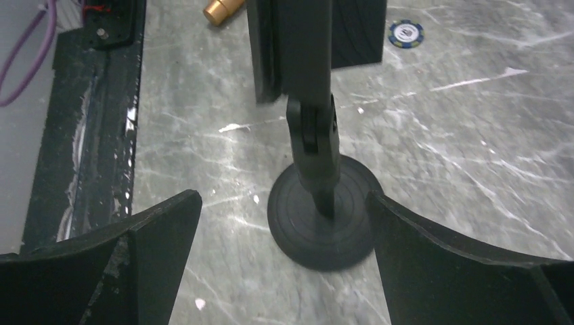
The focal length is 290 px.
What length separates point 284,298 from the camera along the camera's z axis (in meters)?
0.256

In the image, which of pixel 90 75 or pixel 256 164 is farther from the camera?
pixel 90 75

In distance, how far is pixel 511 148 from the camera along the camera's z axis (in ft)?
0.905

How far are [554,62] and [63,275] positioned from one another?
419mm

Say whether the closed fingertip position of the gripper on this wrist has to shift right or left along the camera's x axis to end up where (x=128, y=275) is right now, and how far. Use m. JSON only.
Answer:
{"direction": "left", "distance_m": 0.043}

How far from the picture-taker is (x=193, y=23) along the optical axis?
0.393 meters

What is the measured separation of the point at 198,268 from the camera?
0.902 feet

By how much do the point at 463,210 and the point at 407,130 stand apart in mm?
91

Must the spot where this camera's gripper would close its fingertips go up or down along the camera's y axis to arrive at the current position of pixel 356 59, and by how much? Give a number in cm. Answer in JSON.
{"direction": "up", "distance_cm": 5.4}

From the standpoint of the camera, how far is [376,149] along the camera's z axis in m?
0.293

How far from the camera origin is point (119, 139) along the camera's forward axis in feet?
1.115

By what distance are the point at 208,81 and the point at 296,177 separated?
169 mm

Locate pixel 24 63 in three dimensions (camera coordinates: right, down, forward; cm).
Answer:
(-37.2, -13.5, 40.3)

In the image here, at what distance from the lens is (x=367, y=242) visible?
0.833 ft

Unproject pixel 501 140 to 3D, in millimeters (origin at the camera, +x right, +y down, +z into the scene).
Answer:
(201, -20, 280)

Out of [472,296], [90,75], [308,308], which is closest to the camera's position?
[472,296]

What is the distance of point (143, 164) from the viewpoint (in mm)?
324

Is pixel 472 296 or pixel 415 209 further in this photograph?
pixel 415 209

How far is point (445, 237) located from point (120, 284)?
0.094m

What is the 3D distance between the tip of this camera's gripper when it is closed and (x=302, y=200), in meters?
0.125

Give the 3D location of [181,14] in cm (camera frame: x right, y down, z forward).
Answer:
(-15.3, -20.2, 40.3)

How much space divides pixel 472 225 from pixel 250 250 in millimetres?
200

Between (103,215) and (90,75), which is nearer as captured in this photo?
(103,215)

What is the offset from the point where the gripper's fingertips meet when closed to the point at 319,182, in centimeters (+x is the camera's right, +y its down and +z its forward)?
(1.9, -0.8, 0.0)

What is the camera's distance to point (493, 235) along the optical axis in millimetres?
251

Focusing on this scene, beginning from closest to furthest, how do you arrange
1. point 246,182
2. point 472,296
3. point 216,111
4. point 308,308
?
point 472,296
point 308,308
point 246,182
point 216,111
